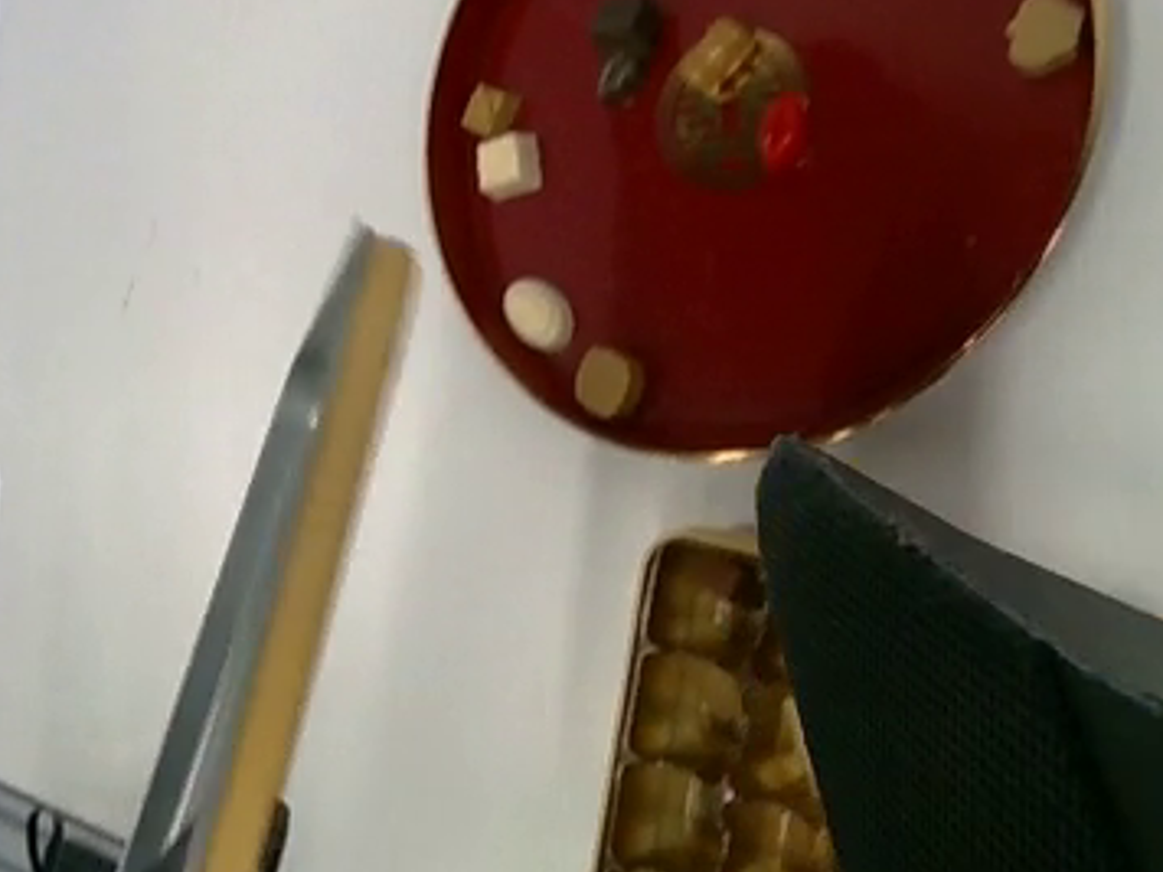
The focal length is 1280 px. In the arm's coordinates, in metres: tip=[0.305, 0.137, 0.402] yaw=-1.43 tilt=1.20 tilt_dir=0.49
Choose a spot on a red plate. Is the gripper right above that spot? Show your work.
Red plate: pixel (798, 302)
Spot straight below the gripper: (1117, 519)
Offset right in the image: about -0.108 m
Offset up in the image: about 0.088 m
Image right, in the arm's axes = (cos(yaw), sin(yaw)) = (cos(-1.43), sin(-1.43)) = (0.140, -0.990)
Image up, in the arm's axes = (-sin(yaw), cos(yaw)) = (0.990, 0.140)
Move = offset right * image right + offset up * image up = -0.108 * (0.140, -0.990) + 0.088 * (0.990, 0.140) = (0.072, 0.119) m
New position = tip + move = (0.305, 0.137) + (0.072, 0.119) = (0.377, 0.256) m
Distance to move = sqrt(0.072^2 + 0.119^2) = 0.139 m
Lined up (within 0.02 m)? 0.139 >= 0.02, so no
